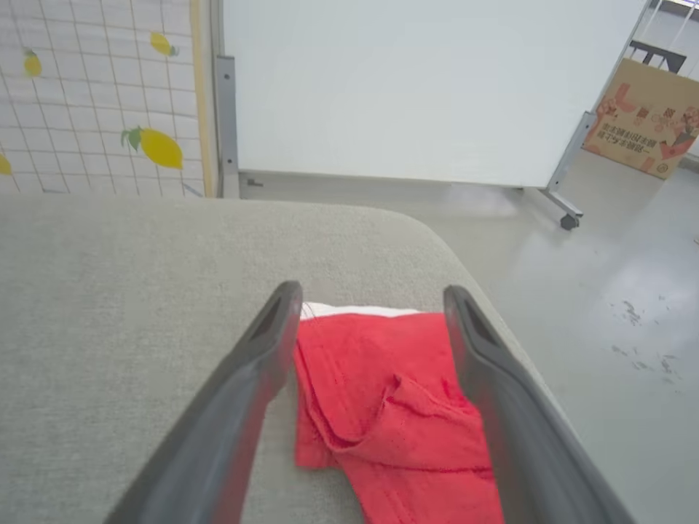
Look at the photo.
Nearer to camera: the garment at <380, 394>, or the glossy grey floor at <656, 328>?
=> The garment.
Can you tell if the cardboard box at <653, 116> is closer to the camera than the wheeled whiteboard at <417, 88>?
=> No.
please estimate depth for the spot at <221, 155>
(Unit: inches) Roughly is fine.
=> About 38 in.
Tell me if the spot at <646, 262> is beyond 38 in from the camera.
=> Yes.
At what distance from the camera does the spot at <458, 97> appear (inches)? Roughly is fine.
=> About 41 in.
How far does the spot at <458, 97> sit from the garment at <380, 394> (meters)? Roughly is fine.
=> About 1.04 m.
